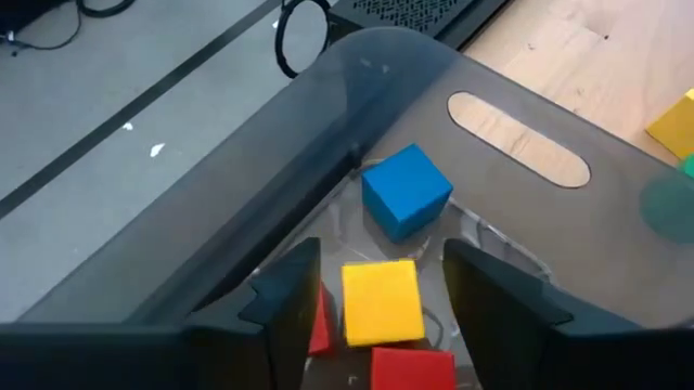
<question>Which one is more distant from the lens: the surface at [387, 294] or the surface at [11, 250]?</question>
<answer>The surface at [11, 250]</answer>
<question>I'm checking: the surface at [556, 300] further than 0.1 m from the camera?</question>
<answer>No</answer>
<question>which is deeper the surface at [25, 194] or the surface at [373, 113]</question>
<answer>The surface at [25, 194]</answer>
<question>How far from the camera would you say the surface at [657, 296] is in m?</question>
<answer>0.162 m</answer>
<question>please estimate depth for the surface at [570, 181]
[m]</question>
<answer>0.189 m</answer>
